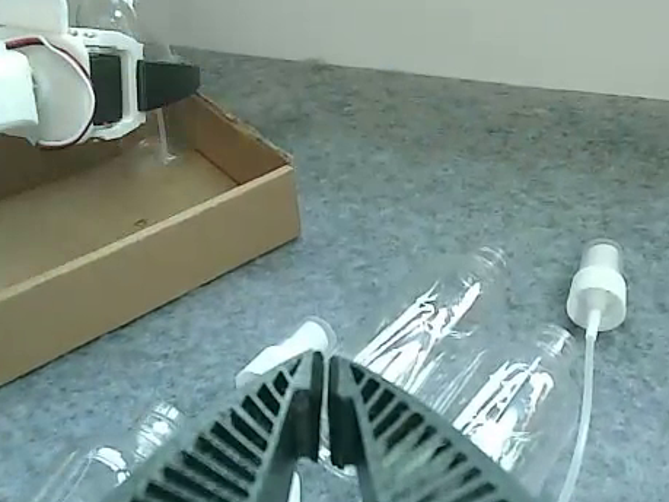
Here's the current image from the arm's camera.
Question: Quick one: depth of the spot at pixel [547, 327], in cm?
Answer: Around 27.0 centimeters.

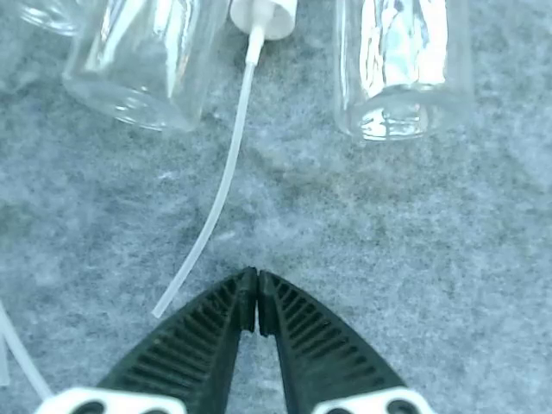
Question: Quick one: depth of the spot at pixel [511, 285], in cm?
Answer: Around 13.2 centimeters.

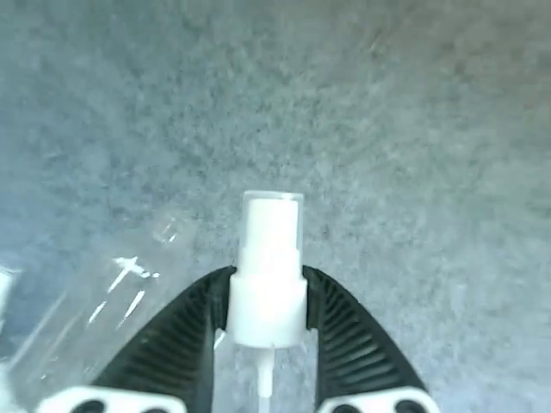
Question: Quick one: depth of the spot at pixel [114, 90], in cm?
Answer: Around 17.9 centimeters.

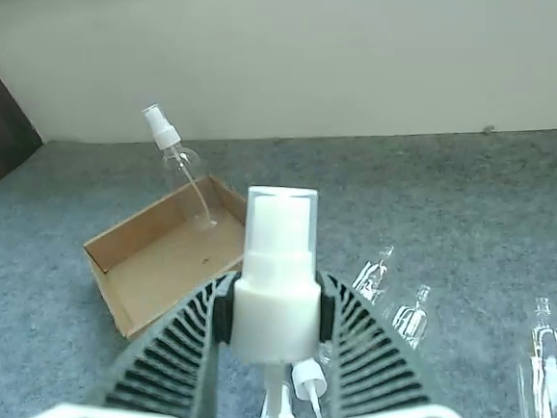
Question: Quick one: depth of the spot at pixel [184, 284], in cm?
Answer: Around 43.2 centimeters.

